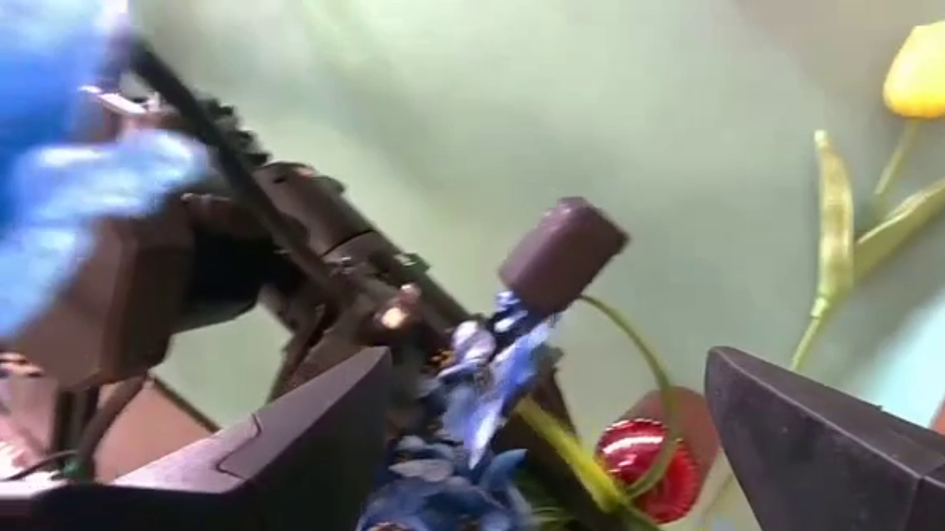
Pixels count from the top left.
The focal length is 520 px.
To separate the red vase from the gripper, is it good advice to move the red vase toward the camera image's right? Answer in JSON.
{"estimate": "yes"}
To place a caption next to the red vase inside the gap between the red vase and the gripper, should it sit to the left or right of the red vase? Answer in JSON.
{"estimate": "left"}
